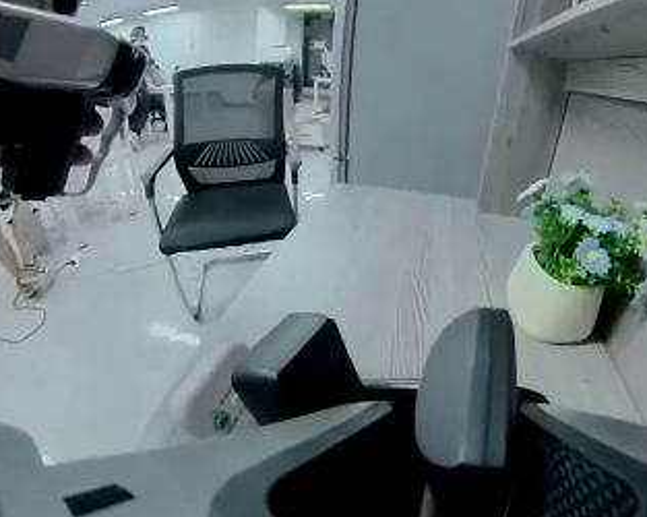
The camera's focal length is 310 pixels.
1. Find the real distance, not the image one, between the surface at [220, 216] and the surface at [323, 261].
935 mm
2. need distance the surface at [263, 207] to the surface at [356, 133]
512 mm
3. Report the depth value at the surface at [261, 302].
395 mm
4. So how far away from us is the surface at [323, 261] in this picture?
463 mm
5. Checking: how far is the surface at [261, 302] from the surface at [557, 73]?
600 mm
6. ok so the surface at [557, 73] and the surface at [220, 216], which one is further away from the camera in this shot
the surface at [220, 216]
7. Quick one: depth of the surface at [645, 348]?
189 mm
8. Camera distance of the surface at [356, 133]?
992 mm
